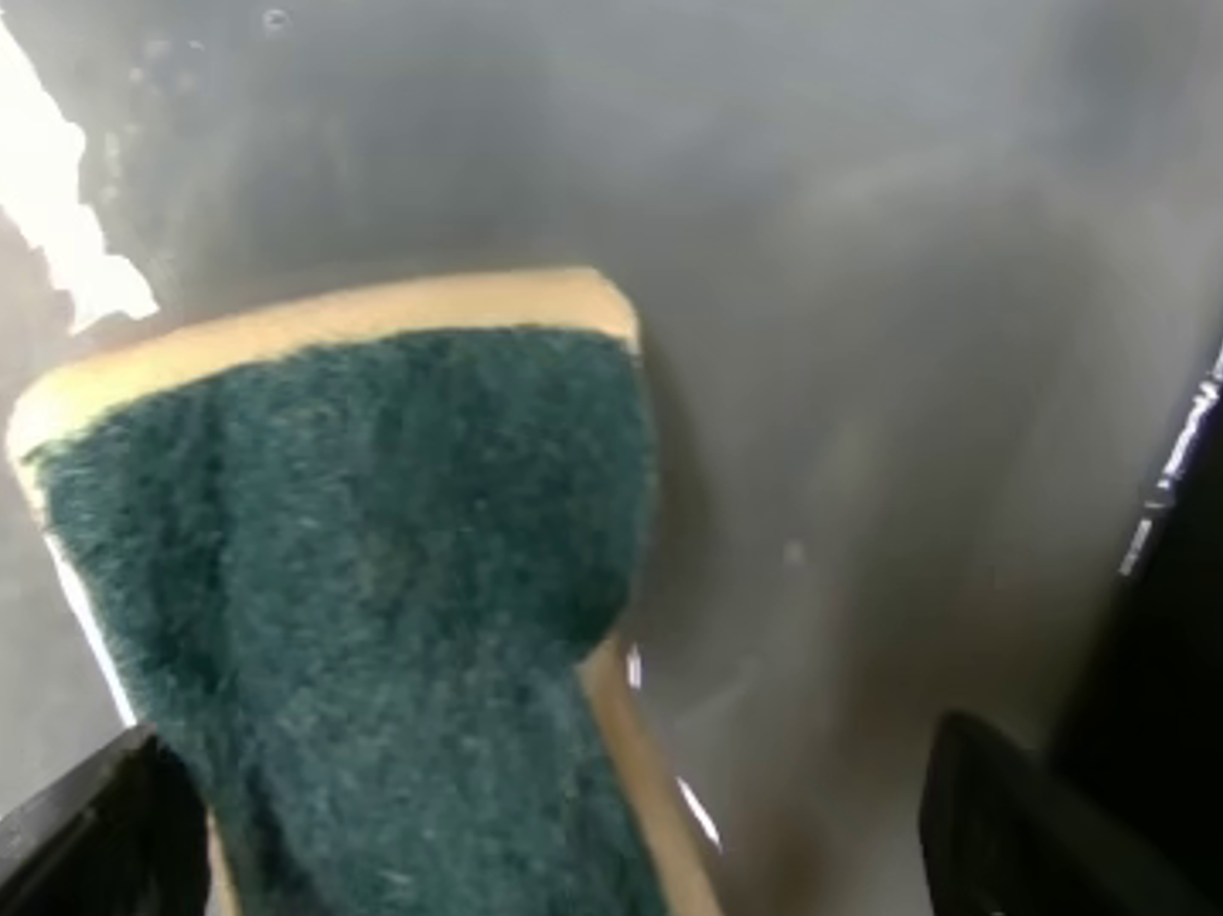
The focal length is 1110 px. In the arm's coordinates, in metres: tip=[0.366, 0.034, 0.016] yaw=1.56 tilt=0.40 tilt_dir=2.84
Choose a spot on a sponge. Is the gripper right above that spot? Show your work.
Sponge: at (335, 478)
Where the gripper would land: (556, 774)
Error right in the image ≈ -0.018 m
Error up in the image ≈ 0.027 m
Image right, in the arm's axes = (cos(yaw), sin(yaw)) = (cos(1.56), sin(1.56)) = (0.011, 1.000)
Image up, in the arm's axes = (-sin(yaw), cos(yaw)) = (-1.000, 0.011)
Move = error right * image right + error up * image up = -0.018 * (0.011, 1.000) + 0.027 * (-1.000, 0.011) = (-0.027, -0.018) m
Target = tip + move = (0.366, 0.034) + (-0.027, -0.018) = (0.339, 0.016) m
Length of the move = sqrt((-0.027)^2 + (-0.018)^2) = 0.032 m
Lined up (within 0.02 m)? 0.032 >= 0.02, so no
